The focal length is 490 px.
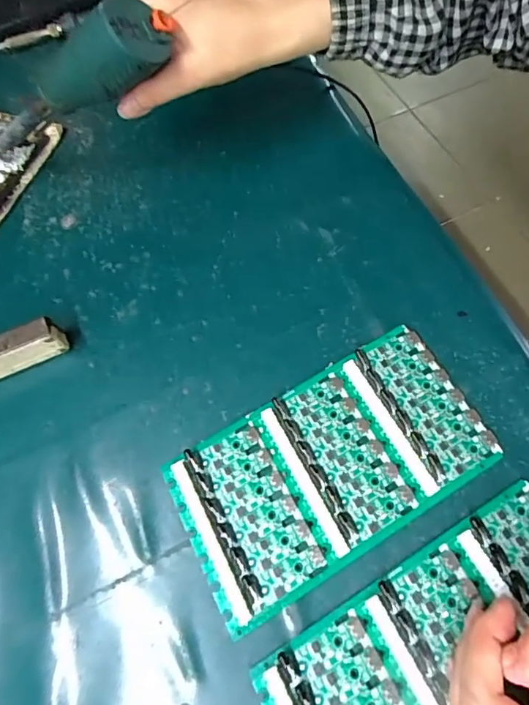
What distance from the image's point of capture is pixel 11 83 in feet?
1.536

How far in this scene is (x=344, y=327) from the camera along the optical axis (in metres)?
0.345

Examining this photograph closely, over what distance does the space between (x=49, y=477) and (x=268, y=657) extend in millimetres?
172

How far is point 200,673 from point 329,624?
0.073 metres

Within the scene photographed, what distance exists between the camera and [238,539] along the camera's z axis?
301 mm

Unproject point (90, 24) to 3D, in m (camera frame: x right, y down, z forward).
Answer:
(-0.100, -0.190, 0.275)

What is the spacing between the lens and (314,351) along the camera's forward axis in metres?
0.341

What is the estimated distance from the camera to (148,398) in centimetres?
34.6

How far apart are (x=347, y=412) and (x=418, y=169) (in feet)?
3.569

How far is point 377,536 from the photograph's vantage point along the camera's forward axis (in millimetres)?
292

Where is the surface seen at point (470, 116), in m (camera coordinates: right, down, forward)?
(0.543, -0.620, 1.171)

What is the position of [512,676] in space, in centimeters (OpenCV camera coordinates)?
(11.0, 14.1, 21.9)

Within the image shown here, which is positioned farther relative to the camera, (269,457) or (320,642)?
(269,457)

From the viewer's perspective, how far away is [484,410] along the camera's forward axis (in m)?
0.309

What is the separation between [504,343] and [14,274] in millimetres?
369

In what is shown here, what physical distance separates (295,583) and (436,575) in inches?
3.12

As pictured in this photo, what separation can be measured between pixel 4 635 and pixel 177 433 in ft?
0.454

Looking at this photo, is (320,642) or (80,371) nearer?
(320,642)

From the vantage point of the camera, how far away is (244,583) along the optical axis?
0.958 feet

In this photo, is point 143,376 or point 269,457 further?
point 143,376

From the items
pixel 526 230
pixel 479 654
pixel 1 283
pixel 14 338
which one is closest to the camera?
pixel 479 654

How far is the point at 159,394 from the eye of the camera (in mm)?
346

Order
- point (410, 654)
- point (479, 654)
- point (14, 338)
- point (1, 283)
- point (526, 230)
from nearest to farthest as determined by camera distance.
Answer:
point (479, 654) < point (410, 654) < point (14, 338) < point (1, 283) < point (526, 230)
